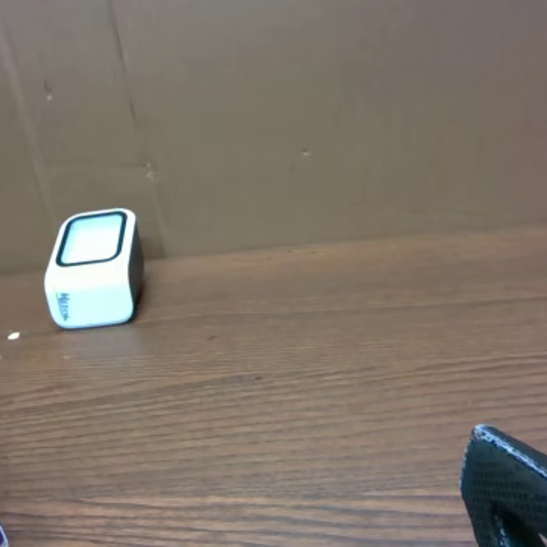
- gripper advance to level with the scanner located at column 93, row 269 (centimeters): 38.7
- the scanner located at column 93, row 269 lateral position vs fingertips (centimeters; use signs: + is right): -13.4
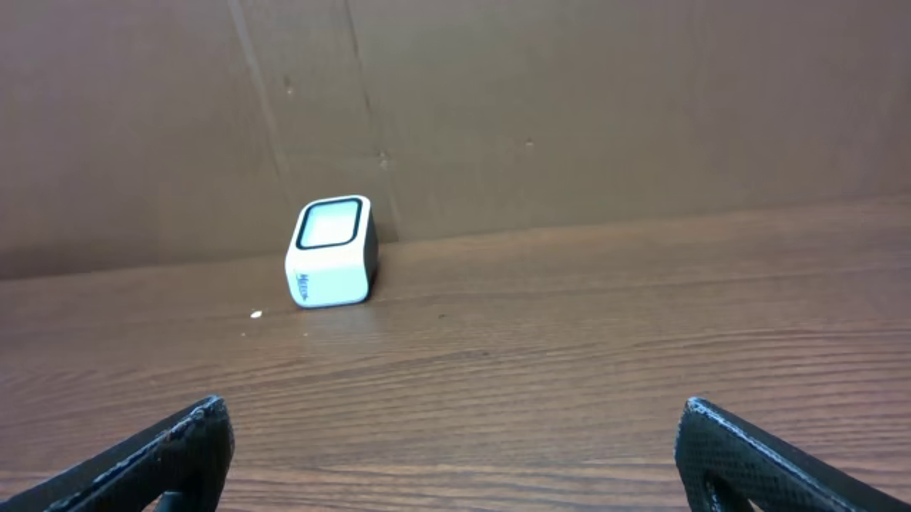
- gripper advance to level with the scanner located at column 330, row 252 (centimeters): 38.8
- the scanner located at column 330, row 252 lateral position vs fingertips (centimeters; positive means right): -13.4
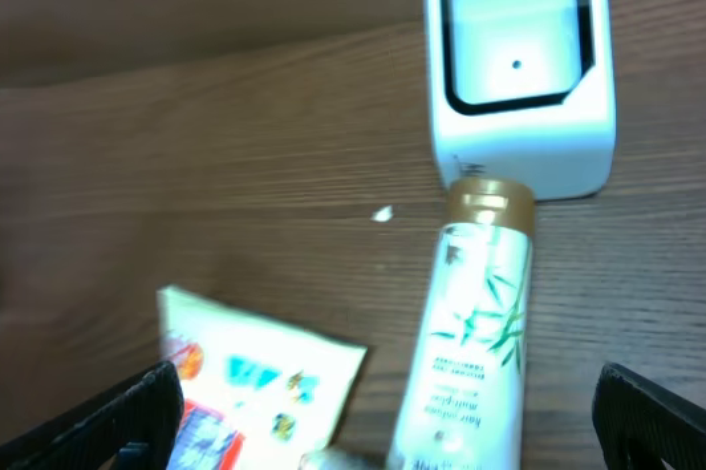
- gripper advance to level with the tube located at column 475, row 323 (centimeters): 10.0
- the tube located at column 475, row 323 lateral position vs fingertips (centimeters; positive means right): 4.4
